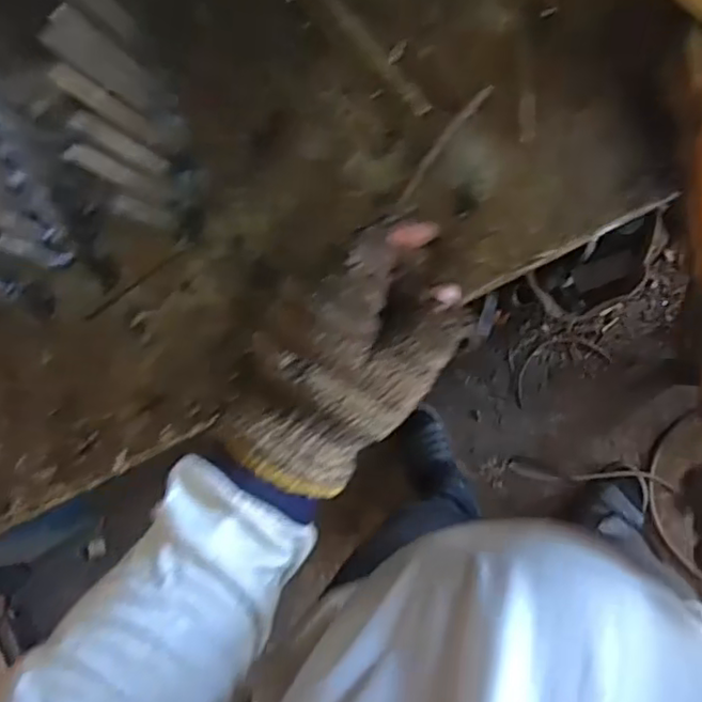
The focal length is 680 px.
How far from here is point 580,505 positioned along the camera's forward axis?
124.1cm

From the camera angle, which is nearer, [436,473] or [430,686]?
[430,686]

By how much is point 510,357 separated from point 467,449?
193 mm

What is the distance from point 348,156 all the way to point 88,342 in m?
0.214

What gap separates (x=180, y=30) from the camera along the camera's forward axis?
485 millimetres

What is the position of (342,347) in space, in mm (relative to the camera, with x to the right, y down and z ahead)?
(-3, -2, 349)

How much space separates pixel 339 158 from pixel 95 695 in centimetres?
32.6

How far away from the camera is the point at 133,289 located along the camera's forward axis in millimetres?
479

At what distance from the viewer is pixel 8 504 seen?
0.488 metres

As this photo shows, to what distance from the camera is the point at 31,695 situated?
318 mm

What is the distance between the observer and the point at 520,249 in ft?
1.365

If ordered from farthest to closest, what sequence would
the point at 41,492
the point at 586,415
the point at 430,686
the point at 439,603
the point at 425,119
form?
1. the point at 586,415
2. the point at 41,492
3. the point at 425,119
4. the point at 439,603
5. the point at 430,686

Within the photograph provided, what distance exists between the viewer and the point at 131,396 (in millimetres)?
472

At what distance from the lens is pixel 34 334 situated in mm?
490

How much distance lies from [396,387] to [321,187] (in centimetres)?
16.8

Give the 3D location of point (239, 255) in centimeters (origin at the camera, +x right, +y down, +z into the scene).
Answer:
(-7.0, -6.3, 46.1)

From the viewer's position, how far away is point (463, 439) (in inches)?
50.55

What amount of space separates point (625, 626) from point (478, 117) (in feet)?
1.004

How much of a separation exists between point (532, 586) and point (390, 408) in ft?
0.367

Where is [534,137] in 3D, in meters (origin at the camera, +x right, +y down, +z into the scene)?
(0.116, -0.135, 0.416)

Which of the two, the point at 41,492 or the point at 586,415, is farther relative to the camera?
the point at 586,415

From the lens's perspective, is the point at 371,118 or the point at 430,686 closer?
the point at 430,686

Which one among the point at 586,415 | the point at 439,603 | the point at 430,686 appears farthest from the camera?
the point at 586,415
